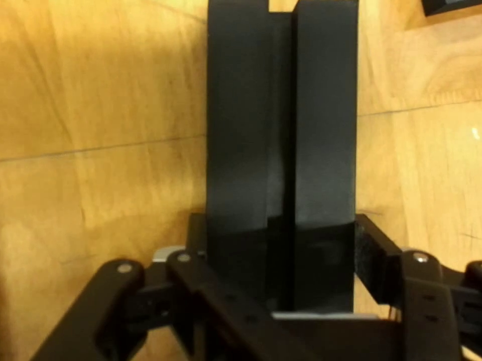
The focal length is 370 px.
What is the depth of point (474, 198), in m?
0.190
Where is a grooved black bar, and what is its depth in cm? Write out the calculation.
Pixel: (326, 18)
Edges: (296, 155), (355, 155)
Size in pixels = 355 − 296 = 59 px
Real size ≈ 2.5 cm
Depth = focal length × real size ÷ size in pixels = 370 × 2.5 ÷ 59 = 15.7 cm
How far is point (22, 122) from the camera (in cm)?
15.8
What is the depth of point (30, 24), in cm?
15.8
